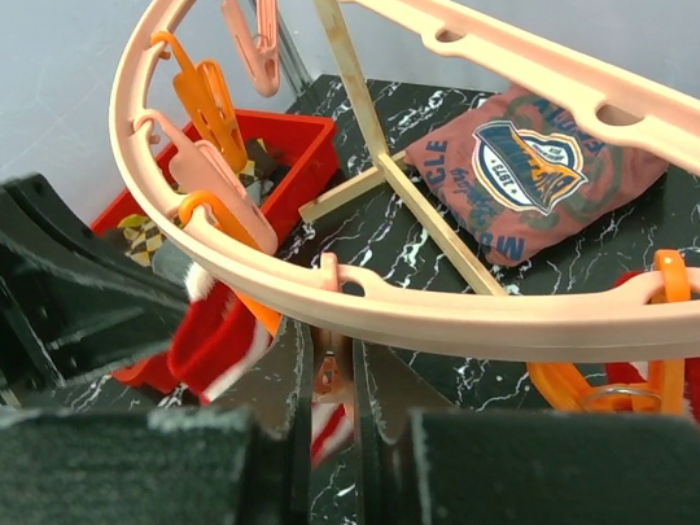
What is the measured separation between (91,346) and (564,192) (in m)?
0.475

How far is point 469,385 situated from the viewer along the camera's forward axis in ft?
1.634

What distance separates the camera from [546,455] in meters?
0.032

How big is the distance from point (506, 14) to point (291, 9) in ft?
1.304

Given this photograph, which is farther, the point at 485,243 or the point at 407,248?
the point at 407,248

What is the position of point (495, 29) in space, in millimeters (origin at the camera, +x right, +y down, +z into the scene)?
(42, -67, 145)

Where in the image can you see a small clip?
(331, 373)

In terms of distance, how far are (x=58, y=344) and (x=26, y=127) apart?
56.4cm

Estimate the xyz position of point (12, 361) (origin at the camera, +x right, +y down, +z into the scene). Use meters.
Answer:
(-0.161, 0.047, 0.238)

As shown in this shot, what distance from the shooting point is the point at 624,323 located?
0.294 feet

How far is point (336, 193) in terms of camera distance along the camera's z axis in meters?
0.702

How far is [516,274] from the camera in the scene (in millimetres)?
556

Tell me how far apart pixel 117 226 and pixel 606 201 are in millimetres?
671

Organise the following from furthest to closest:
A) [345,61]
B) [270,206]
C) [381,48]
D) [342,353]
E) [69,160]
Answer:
1. [381,48]
2. [69,160]
3. [270,206]
4. [345,61]
5. [342,353]

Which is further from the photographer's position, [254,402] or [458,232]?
[458,232]

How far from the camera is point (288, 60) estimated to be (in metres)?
0.950

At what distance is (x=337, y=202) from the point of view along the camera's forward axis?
0.712 m

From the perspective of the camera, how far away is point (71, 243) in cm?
24.8
